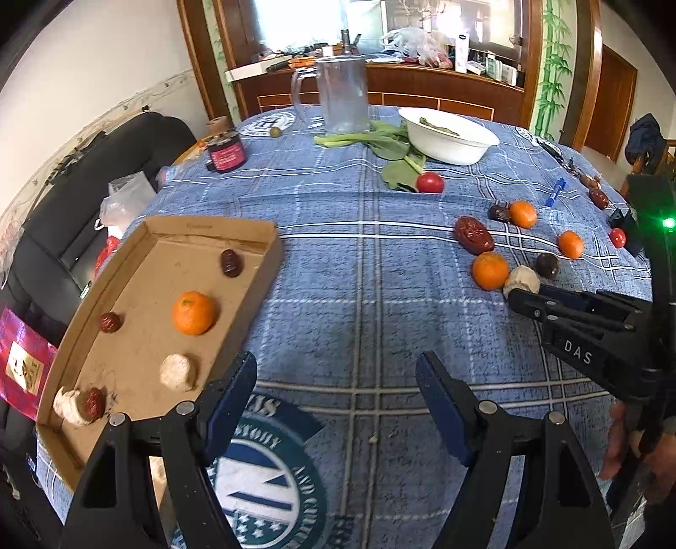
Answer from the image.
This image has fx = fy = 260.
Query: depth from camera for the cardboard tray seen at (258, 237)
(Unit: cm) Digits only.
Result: 22.1
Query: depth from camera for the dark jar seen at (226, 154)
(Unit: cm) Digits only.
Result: 34.4
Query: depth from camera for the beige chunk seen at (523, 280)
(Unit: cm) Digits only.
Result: 16.7
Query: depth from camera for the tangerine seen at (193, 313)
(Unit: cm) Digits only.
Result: 17.5
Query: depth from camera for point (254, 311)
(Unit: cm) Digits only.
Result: 19.2
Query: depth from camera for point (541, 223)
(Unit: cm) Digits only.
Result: 24.0
